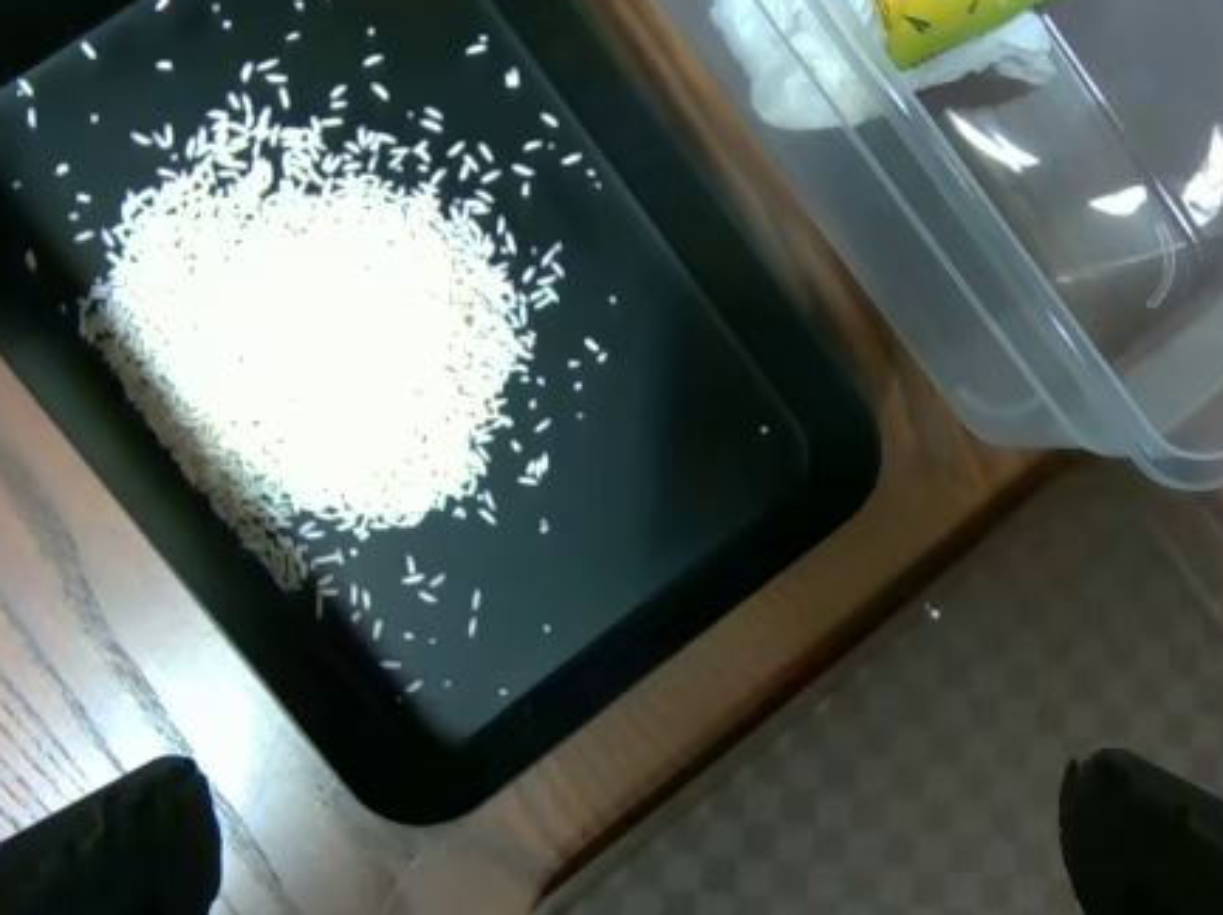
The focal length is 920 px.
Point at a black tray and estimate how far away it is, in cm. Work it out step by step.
Position in the image: (718, 453)
Opposite edges: (96, 470), (610, 59)
Span in the image = √((610 − 96)² + (470 − 59)²) = 658 px
Real span ≈ 20.4 cm
Depth = focal length × real span ÷ span in the image = 920 × 20.4 ÷ 658 = 28.5 cm
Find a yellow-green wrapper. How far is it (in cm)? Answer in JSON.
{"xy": [975, 9], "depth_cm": 27.5}
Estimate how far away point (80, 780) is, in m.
0.283
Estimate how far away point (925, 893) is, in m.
0.318
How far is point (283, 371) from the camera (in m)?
0.288
